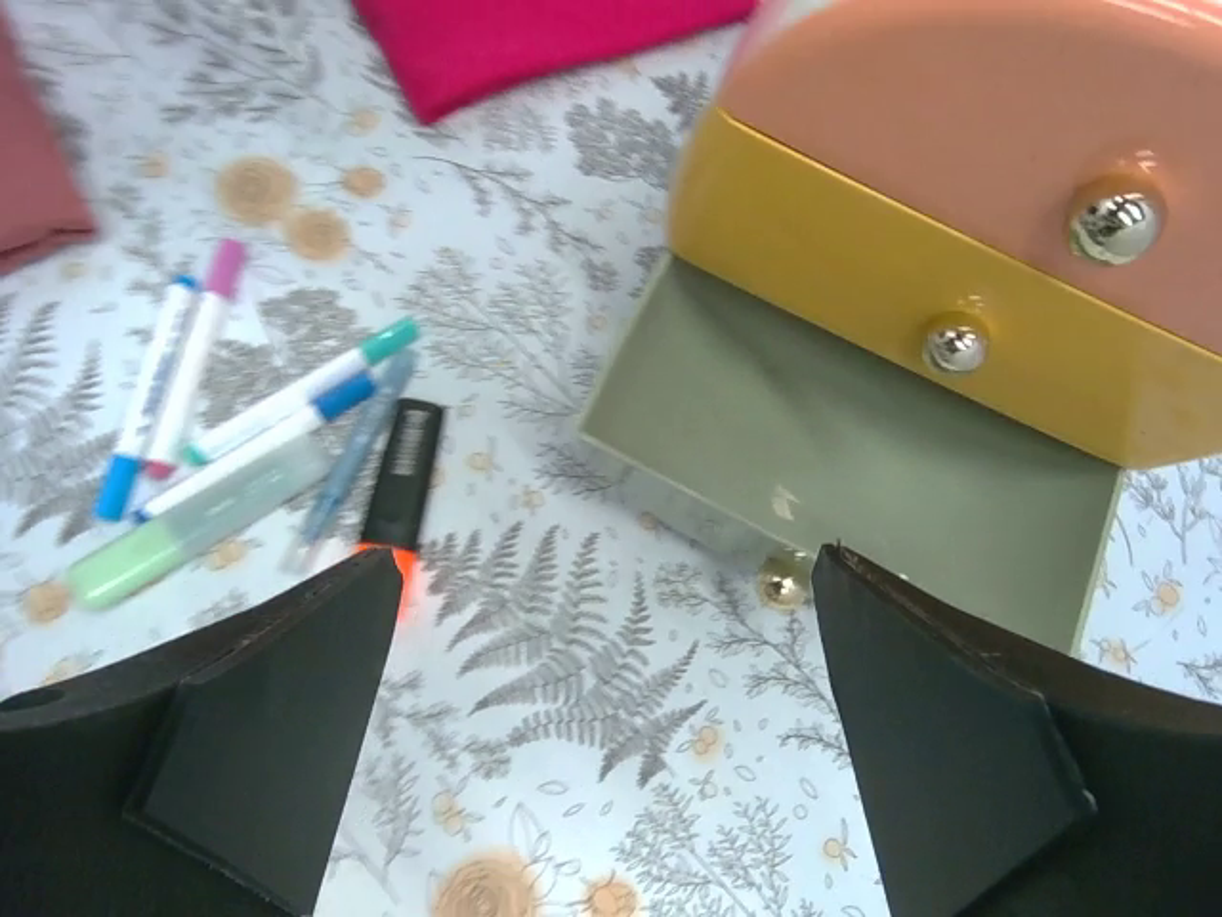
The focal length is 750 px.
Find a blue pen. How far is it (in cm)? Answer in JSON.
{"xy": [375, 415], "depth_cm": 36.5}
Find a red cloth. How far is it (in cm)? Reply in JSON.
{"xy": [455, 52], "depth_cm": 40.2}
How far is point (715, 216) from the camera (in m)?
0.271
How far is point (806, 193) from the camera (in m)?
0.241
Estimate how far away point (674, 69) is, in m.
0.437
